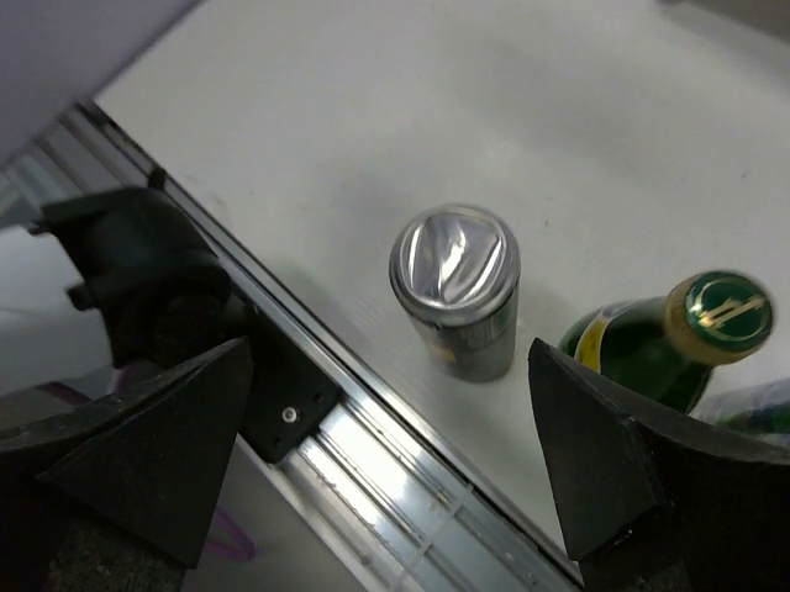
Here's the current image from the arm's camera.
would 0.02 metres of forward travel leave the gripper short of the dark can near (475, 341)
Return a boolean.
True

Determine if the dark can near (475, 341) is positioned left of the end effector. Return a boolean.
False

